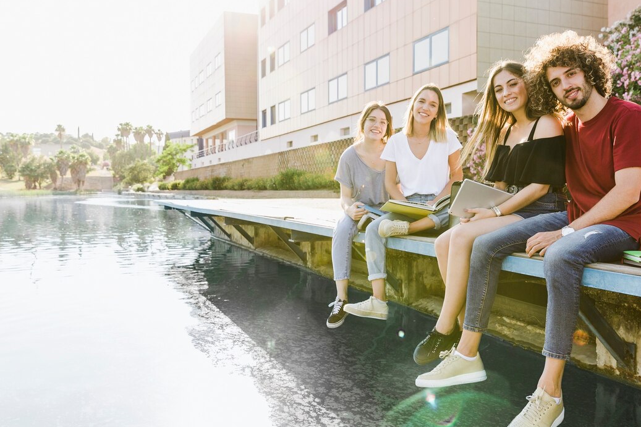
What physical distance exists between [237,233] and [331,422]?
8.68 m

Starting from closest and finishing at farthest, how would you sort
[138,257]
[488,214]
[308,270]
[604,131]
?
[604,131] < [488,214] < [308,270] < [138,257]

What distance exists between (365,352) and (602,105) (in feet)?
7.51

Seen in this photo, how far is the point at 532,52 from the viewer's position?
3.21 metres

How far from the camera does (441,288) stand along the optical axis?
5.53 metres

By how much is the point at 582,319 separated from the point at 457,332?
761mm

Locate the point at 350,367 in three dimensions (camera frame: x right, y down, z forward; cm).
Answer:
(20, 102, 373)

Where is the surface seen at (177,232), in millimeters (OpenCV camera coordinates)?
(-3536, 474, 14190)

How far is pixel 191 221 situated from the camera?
1788 cm

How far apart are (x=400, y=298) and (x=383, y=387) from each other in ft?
7.64

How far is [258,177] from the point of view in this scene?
1152 inches

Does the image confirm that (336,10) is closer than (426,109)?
No

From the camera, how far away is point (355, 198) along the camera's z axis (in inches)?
199

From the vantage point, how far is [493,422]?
2.80 meters

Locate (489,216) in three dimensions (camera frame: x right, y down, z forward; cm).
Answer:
(101, 2, 332)

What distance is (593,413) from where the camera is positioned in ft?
9.39

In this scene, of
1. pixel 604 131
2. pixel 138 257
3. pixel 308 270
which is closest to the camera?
pixel 604 131

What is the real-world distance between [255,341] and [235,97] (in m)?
41.8

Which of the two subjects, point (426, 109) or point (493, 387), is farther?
point (426, 109)

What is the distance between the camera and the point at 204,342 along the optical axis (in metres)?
4.45

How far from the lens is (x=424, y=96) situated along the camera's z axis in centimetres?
442

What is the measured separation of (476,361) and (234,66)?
143 ft

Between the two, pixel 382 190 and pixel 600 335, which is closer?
pixel 600 335
